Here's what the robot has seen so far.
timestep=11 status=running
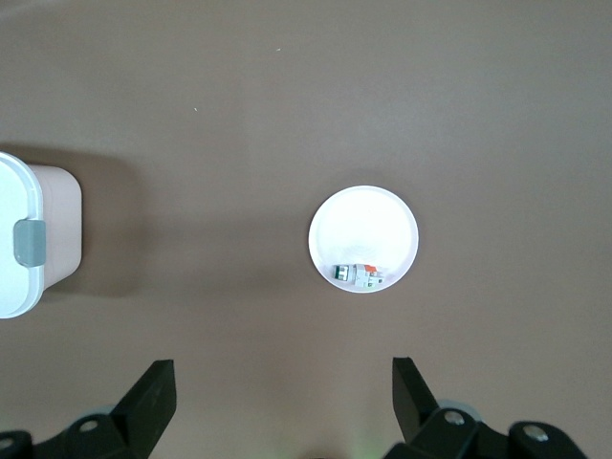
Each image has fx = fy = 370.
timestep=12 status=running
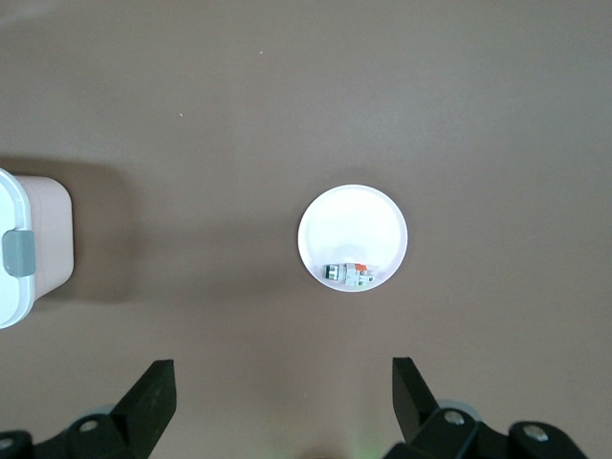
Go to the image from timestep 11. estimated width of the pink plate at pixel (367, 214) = 18.6 centimeters
